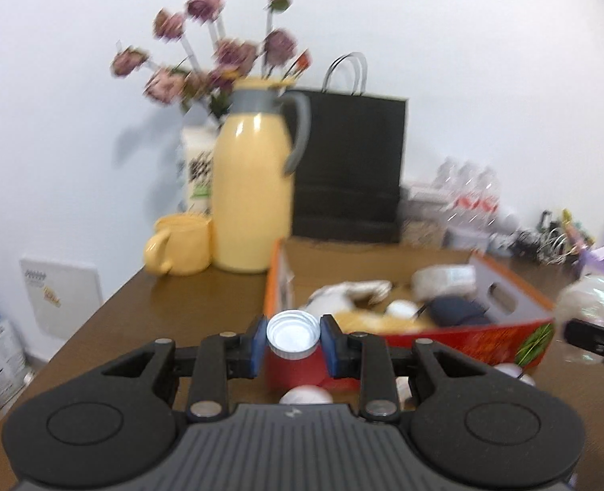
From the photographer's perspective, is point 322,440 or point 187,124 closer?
point 322,440

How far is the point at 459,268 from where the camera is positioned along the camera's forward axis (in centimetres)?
39.5

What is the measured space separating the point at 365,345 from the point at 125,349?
10.94 inches

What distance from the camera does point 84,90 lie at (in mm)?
600

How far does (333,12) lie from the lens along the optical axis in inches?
22.18

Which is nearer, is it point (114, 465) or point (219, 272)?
point (114, 465)

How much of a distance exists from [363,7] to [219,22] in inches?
14.11

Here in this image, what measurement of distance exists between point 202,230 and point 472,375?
44.2cm

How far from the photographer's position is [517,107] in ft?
2.048

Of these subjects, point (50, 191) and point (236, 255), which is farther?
point (50, 191)

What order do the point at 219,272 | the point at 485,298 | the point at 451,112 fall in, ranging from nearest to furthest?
the point at 485,298 < the point at 219,272 < the point at 451,112

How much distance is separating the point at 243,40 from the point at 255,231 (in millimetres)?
492

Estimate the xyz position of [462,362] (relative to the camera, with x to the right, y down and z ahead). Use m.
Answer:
(0.051, 0.037, 0.080)

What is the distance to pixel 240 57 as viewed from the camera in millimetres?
424

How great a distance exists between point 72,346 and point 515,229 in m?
0.956

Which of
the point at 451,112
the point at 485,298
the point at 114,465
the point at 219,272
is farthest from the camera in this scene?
the point at 451,112

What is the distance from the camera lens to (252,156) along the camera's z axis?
432 mm

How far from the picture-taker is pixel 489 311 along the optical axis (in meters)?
0.375

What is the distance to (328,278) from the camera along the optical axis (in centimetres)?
45.3

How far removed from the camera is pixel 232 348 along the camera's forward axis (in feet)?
0.342

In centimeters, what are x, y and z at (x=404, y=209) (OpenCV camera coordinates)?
(21.6, -7.5, 60.3)

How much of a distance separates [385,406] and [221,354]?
53mm

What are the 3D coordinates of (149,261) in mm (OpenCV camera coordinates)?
(-221, 23, 394)
